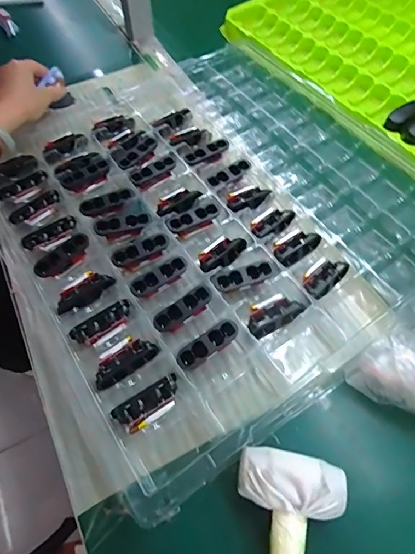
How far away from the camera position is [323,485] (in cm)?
30.5

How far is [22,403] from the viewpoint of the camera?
42.46 inches

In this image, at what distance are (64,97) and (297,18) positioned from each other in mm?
444

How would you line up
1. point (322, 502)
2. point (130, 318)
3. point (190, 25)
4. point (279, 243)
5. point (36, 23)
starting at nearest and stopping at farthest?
point (322, 502) < point (130, 318) < point (279, 243) < point (36, 23) < point (190, 25)

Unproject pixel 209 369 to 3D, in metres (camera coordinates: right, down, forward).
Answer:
(0.002, 0.083, 0.371)

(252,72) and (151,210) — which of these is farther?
(252,72)

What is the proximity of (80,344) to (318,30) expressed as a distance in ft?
2.16

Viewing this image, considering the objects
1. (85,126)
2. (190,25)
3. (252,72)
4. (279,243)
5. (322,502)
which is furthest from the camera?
(190,25)

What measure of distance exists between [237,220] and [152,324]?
14.8 cm

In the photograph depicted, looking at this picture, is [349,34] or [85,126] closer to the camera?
[85,126]

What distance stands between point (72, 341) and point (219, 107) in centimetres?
37.5

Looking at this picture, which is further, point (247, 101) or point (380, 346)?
point (247, 101)

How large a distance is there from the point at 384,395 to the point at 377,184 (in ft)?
0.87

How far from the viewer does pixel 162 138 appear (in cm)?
50.1

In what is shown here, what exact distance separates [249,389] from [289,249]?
0.15 m

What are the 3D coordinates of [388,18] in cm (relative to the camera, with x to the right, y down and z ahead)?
(31.3, -44.9, 64.5)

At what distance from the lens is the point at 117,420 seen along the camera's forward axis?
1.133ft

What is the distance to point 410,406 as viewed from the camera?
0.33 meters

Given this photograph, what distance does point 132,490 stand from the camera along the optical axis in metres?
0.33

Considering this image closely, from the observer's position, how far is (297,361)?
1.266 feet

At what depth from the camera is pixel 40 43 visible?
2.387 feet

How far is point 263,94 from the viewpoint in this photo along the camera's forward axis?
0.58m

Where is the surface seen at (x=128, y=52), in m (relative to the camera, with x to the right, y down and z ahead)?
(-0.138, -0.390, 0.647)
